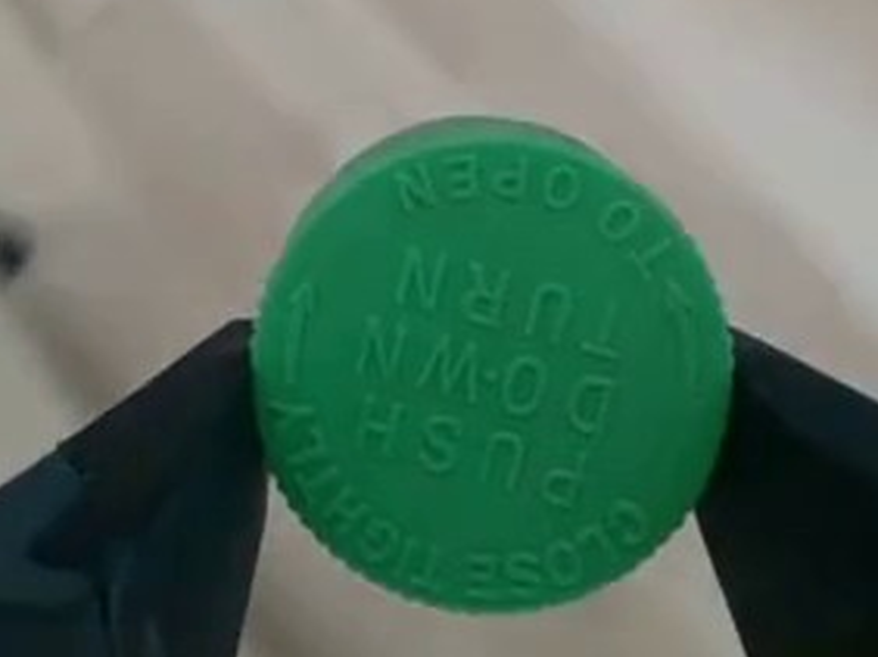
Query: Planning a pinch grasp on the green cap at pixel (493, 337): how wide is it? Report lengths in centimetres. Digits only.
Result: 4.4
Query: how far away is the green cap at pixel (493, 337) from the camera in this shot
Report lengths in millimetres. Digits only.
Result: 92
